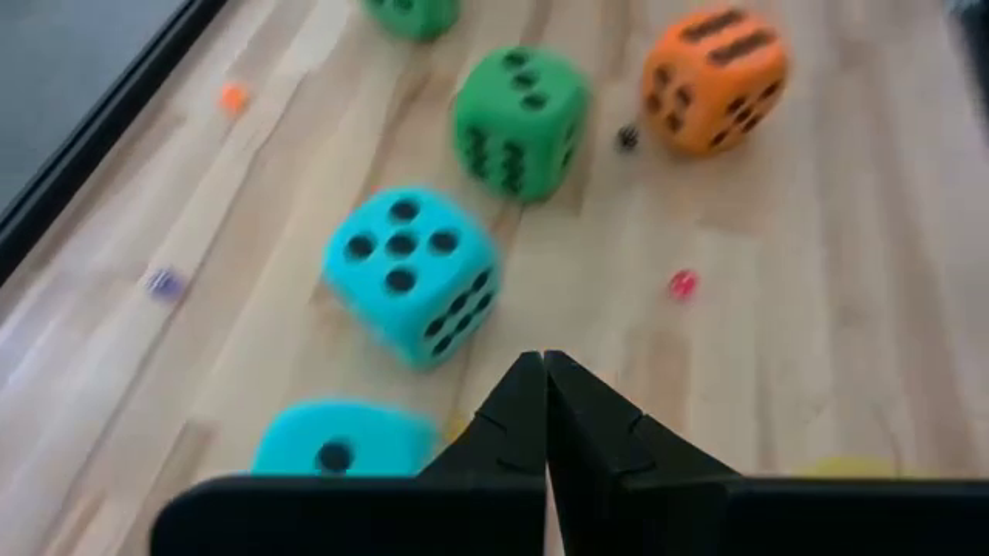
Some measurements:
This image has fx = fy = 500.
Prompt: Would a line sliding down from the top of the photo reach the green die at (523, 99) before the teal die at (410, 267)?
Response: yes

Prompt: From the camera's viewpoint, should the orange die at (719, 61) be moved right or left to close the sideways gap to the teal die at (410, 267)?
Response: left

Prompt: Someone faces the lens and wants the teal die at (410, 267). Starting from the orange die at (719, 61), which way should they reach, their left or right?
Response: right

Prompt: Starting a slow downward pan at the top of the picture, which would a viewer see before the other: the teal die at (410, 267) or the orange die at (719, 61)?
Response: the orange die

